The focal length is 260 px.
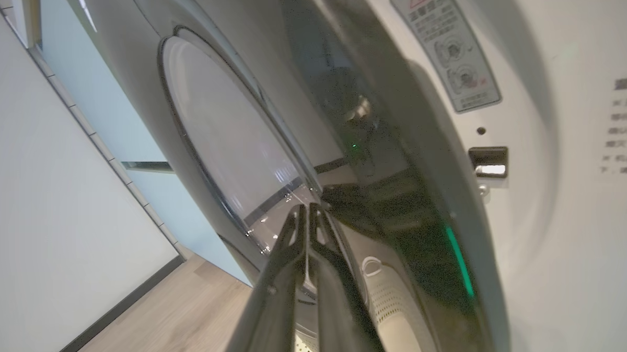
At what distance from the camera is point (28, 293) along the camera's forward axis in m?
0.769

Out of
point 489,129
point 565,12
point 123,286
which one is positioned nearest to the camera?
point 565,12

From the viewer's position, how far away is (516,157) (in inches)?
5.14

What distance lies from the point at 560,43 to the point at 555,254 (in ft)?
0.371

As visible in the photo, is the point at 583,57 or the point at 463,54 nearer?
the point at 583,57

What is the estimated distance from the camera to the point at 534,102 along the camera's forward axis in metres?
0.108

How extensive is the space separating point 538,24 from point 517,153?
0.204 feet

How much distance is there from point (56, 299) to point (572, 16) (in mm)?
1405

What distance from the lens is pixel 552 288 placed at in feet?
0.495

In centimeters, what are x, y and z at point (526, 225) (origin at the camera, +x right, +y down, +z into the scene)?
(12.0, 2.8, 14.1)

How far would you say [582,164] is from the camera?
108mm

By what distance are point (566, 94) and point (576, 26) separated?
25 millimetres

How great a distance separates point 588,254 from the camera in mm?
128

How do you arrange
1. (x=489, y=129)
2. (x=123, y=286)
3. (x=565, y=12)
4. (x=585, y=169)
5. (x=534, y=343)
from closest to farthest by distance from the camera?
(x=565, y=12) < (x=585, y=169) < (x=489, y=129) < (x=534, y=343) < (x=123, y=286)

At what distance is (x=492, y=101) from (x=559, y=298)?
0.134 meters

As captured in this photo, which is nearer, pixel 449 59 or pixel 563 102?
pixel 563 102

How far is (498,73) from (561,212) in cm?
7.7

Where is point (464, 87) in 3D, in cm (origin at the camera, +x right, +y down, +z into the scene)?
(7.7, -4.5, 13.0)

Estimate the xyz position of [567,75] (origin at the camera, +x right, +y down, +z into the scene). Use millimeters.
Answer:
(98, -39, 95)

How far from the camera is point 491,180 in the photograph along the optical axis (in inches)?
5.86

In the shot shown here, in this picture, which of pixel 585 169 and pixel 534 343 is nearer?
pixel 585 169

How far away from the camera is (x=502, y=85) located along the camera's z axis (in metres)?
0.118

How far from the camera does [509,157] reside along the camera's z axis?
13.4 centimetres
